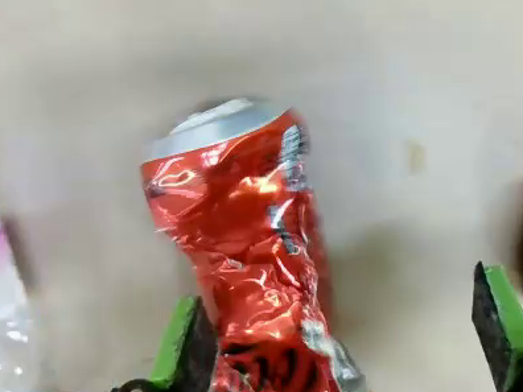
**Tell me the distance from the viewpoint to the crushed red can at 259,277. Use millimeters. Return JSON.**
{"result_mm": 152}

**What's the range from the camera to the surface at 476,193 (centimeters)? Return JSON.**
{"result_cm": 19.0}

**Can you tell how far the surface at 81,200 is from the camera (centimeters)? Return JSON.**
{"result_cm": 18.7}

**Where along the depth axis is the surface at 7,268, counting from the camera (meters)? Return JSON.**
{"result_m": 0.164}

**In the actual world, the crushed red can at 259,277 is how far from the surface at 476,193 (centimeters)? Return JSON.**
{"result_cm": 10.3}

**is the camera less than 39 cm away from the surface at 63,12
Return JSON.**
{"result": true}

